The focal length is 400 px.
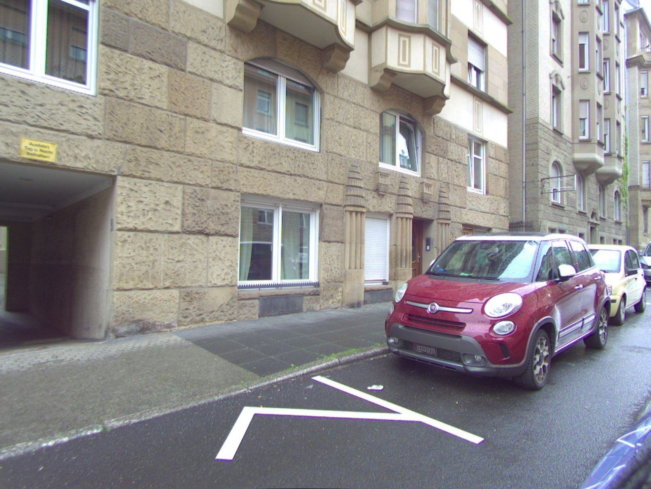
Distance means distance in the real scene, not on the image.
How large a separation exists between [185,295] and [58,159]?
258cm

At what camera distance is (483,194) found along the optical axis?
44.2 feet

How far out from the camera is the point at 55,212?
30.5ft

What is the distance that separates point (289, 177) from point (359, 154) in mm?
2186

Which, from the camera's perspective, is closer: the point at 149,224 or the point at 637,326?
the point at 149,224

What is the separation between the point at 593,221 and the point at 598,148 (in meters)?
3.78

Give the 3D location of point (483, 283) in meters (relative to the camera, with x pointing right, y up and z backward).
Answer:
(1.74, -0.41, -4.57)

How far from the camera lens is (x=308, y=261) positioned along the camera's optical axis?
876 cm

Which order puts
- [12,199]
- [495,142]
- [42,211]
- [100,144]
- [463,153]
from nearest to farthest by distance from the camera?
[100,144], [12,199], [42,211], [463,153], [495,142]

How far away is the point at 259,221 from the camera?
11797mm

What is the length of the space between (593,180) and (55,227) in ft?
79.9

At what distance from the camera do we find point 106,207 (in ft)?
20.1

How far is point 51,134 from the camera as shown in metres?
5.14

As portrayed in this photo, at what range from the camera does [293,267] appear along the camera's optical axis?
8.78 m

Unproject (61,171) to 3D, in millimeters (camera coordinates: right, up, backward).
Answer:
(-3887, 1030, -5741)

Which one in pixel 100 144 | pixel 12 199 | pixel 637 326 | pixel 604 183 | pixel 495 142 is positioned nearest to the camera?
pixel 100 144

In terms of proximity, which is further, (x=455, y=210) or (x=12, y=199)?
(x=455, y=210)

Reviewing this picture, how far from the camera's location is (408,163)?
11607 millimetres

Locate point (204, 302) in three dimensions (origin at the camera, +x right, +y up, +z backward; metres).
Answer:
(-2.01, -0.92, -6.64)

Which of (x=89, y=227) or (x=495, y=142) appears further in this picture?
(x=495, y=142)

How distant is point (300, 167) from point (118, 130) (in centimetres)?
342

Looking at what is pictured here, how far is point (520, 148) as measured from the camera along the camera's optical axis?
17.6m

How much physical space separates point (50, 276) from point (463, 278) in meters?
9.55
